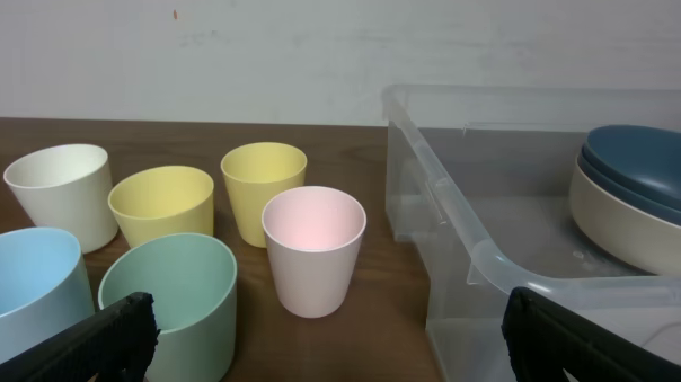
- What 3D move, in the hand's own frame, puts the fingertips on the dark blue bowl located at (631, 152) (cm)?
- 28.3 cm to the right / 5.1 cm down / 23.8 cm forward.
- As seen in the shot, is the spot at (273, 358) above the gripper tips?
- No.
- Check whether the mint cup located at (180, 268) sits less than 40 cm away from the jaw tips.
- Yes.
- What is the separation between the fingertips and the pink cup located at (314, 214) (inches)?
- 8.2 in.
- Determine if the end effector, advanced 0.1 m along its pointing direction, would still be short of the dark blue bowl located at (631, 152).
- Yes.
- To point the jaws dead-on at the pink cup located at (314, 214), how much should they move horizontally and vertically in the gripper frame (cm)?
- 0.7 cm to the left / 8.7 cm down.
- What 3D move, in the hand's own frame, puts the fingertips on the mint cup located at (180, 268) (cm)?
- 9.7 cm to the left / 9.4 cm down / 12.9 cm forward.
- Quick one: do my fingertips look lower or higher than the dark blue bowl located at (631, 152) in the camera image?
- Lower.
